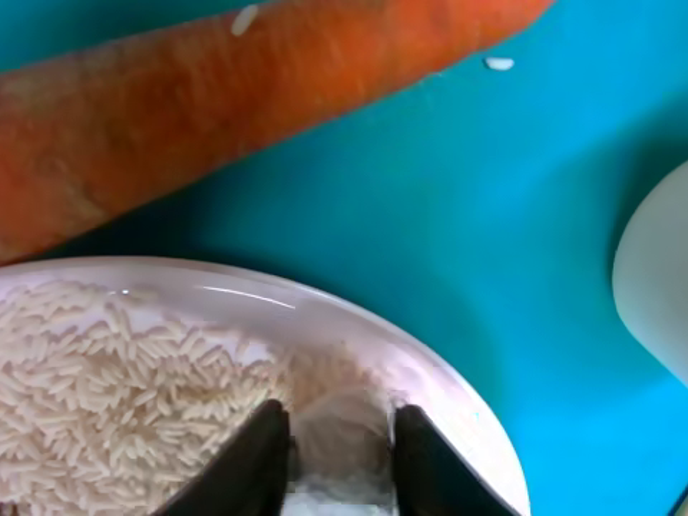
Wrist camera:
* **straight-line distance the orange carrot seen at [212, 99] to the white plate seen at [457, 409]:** 81 millimeters
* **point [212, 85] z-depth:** 71 millimeters
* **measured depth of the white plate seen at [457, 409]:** 105 millimeters
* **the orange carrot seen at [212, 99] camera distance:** 71 millimeters
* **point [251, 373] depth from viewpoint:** 106 millimeters
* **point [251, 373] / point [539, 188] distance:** 80 millimeters
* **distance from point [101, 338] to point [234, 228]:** 38 millimeters
